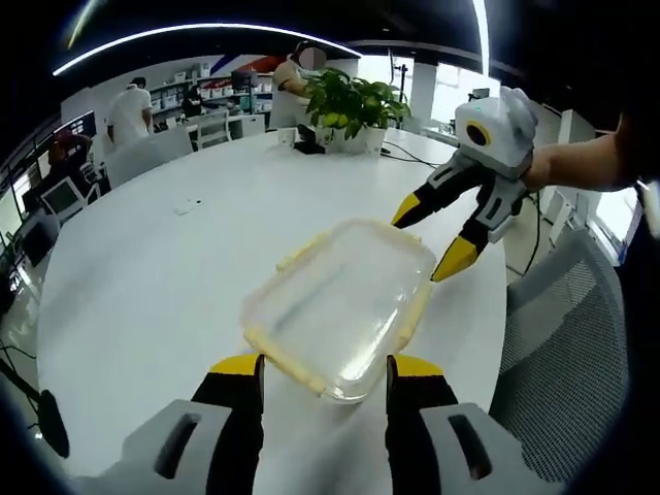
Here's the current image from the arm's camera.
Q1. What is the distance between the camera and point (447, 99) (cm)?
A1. I'd estimate 337.5cm.

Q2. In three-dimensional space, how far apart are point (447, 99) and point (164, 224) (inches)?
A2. 214.6in or so.

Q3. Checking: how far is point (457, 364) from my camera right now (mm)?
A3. Looks like 181mm.

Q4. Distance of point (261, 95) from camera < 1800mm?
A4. nope

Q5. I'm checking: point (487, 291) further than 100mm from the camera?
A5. yep

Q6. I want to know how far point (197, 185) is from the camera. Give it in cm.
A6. About 48.3cm from the camera.

